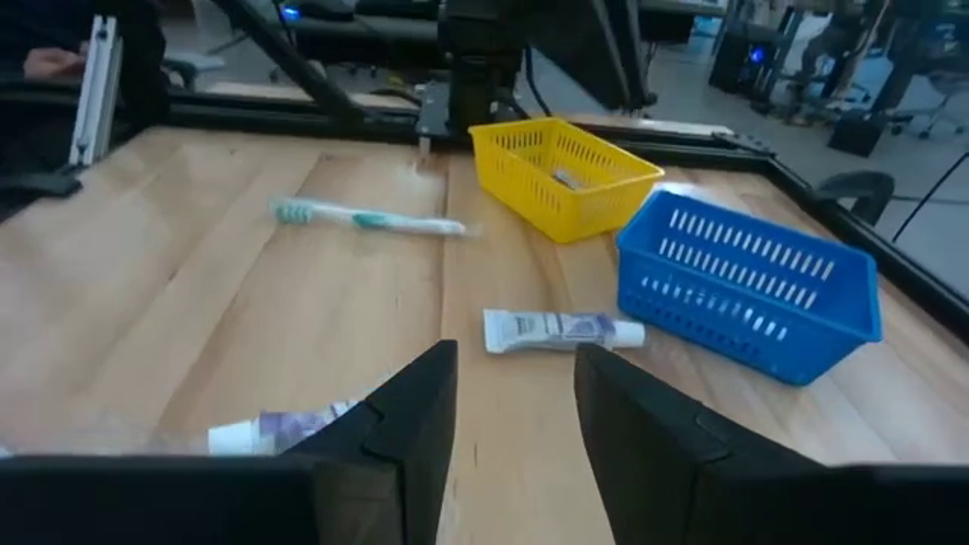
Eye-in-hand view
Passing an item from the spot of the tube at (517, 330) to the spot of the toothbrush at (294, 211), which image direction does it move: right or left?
Left.
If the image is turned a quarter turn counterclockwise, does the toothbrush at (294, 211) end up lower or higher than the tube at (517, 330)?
Lower.
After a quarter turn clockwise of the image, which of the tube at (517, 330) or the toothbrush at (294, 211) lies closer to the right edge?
The toothbrush.
